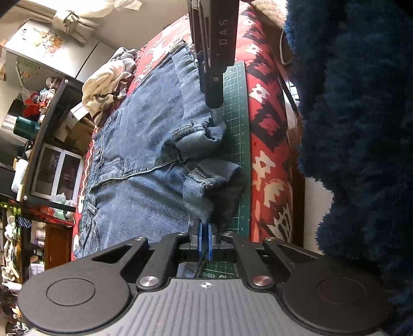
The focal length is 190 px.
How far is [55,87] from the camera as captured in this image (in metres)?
1.031

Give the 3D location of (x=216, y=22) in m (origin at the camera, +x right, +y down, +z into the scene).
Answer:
(0.007, -0.108, 0.098)

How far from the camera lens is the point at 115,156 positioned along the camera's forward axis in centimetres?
33.6

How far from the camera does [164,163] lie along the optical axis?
214 mm

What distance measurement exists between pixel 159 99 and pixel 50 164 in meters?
1.601

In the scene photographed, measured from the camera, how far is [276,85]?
19.4 cm

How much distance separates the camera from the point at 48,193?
123.2 centimetres

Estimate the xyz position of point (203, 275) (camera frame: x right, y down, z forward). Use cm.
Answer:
(-0.4, 9.1, 16.9)

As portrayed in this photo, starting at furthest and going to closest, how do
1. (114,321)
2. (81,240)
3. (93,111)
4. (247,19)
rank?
1. (93,111)
2. (81,240)
3. (247,19)
4. (114,321)

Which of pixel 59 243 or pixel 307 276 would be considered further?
pixel 59 243

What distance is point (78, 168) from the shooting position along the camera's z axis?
1.475 metres

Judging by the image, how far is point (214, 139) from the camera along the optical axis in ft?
0.547

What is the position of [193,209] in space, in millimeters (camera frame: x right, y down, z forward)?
(-12, 27, 174)

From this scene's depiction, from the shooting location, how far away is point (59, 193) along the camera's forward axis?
131.3cm

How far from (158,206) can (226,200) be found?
9.7 cm

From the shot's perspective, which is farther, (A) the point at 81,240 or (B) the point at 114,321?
(A) the point at 81,240

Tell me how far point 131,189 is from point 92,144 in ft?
1.207

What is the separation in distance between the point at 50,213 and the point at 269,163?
5.165 feet

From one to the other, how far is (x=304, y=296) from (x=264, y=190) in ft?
0.387

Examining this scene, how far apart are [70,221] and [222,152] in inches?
57.92

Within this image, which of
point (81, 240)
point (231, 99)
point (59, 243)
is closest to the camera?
point (231, 99)

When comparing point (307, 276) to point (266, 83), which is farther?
point (266, 83)

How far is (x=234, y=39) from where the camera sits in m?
0.115
